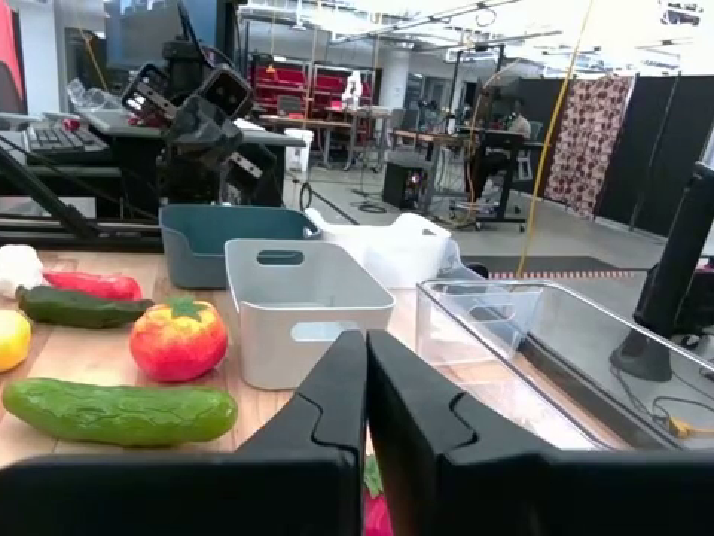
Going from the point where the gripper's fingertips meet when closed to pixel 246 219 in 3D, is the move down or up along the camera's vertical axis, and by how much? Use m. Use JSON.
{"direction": "up", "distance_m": 0.091}

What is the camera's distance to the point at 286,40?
476.8cm

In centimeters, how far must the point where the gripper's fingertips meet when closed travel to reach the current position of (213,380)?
32.8

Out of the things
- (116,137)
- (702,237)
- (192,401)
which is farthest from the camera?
(702,237)

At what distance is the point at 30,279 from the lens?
50.0 centimetres

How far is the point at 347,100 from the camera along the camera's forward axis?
4888 millimetres

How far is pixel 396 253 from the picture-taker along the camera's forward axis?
0.675 m

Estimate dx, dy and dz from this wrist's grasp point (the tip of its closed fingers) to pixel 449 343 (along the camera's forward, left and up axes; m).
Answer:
(0.384, -0.090, -0.056)

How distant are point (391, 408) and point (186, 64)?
24.02 inches

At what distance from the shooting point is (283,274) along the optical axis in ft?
1.883

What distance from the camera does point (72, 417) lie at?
0.300m

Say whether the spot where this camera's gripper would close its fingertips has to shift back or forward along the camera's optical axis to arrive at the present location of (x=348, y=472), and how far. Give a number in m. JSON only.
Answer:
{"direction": "back", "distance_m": 0.072}

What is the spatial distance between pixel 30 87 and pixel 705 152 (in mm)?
5536

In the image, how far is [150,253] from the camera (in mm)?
726

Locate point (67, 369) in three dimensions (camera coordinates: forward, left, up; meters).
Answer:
(0.379, 0.238, -0.084)

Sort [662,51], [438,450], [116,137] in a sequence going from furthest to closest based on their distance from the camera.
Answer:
[662,51] → [116,137] → [438,450]

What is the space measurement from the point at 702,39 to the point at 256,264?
195.47 inches

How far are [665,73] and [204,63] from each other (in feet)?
16.670

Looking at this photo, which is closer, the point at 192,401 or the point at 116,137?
the point at 192,401

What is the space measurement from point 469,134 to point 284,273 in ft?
13.633

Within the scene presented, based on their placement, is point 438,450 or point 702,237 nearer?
point 438,450

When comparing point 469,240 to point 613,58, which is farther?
point 613,58

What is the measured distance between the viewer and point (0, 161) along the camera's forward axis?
0.632 m

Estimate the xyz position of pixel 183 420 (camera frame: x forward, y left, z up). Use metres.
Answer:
(0.306, 0.113, -0.099)

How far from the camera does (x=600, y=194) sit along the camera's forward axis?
507.3 cm

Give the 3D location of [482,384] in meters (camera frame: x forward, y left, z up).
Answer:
(0.463, -0.116, -0.109)

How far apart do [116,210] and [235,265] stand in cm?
65.6
